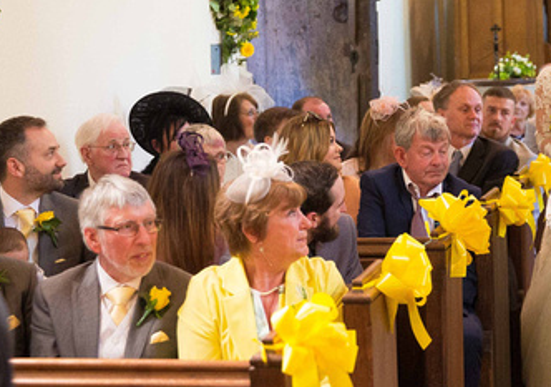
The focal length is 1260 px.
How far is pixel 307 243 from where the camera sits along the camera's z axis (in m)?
3.84

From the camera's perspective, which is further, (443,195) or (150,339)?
(443,195)

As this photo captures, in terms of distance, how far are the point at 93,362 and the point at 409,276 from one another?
3.68 feet

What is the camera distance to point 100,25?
6546 millimetres

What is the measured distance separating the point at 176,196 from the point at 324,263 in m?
0.71

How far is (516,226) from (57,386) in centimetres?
375

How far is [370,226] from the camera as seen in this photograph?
488cm

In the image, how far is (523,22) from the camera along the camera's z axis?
12.9 m

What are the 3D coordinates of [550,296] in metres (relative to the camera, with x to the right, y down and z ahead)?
(1.22, 0.46, 5.60)

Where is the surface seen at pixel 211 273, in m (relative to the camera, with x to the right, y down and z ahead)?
(-0.17, 0.21, 3.39)

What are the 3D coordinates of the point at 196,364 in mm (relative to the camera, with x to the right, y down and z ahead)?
(-164, 357, 2661)

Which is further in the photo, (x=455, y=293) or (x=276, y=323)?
(x=455, y=293)

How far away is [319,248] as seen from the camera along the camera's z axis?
4018mm

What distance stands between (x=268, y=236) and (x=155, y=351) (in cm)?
43

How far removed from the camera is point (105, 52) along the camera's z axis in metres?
6.59

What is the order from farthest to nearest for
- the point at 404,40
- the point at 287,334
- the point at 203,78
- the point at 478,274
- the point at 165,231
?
1. the point at 404,40
2. the point at 203,78
3. the point at 478,274
4. the point at 165,231
5. the point at 287,334

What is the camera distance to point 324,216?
12.8ft

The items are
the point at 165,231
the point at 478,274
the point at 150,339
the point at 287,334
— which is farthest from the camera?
the point at 478,274

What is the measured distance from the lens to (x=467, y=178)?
18.8ft

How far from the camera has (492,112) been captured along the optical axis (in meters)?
6.34

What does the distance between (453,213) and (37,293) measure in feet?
5.09

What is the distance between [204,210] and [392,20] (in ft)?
26.9

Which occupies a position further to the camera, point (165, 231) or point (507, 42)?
point (507, 42)
